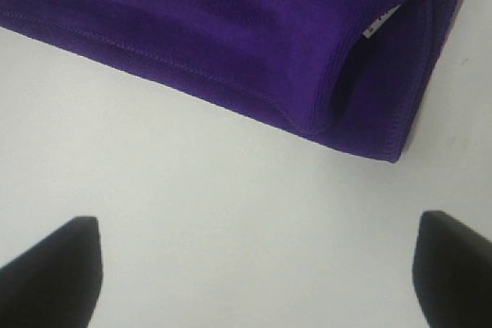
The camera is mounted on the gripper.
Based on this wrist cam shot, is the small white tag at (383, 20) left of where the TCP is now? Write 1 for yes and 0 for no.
0
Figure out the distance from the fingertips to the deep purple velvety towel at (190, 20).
14.2 cm.
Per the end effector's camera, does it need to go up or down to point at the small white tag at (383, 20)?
Up.
